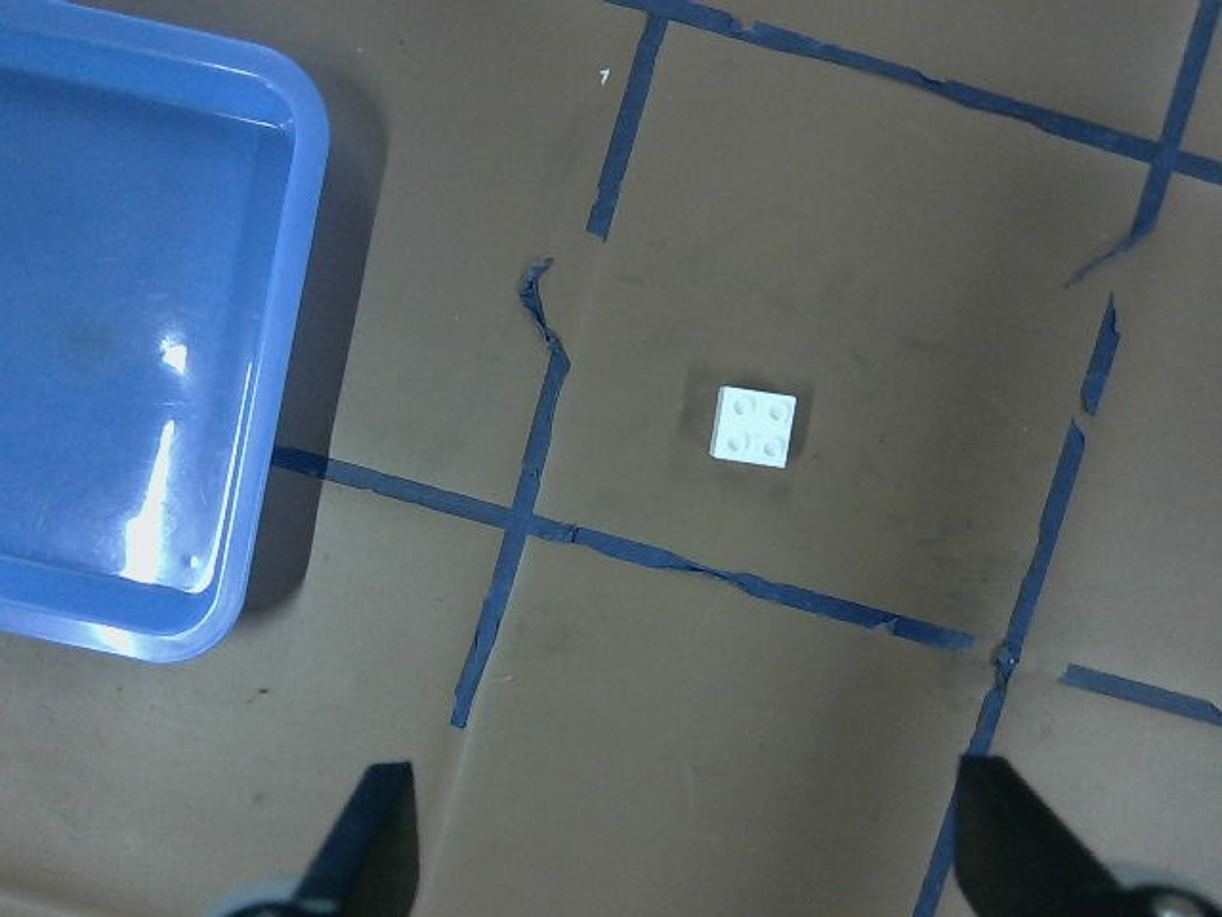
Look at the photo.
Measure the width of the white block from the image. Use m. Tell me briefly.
Close to 0.033 metres.

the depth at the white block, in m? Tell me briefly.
About 0.382 metres.

